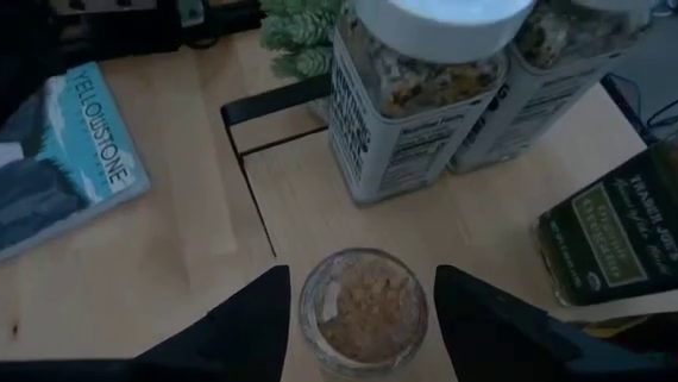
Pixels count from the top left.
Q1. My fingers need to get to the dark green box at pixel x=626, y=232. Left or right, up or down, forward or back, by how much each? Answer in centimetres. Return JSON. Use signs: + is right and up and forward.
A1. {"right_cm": 8.4, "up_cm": 0.8, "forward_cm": 1.6}

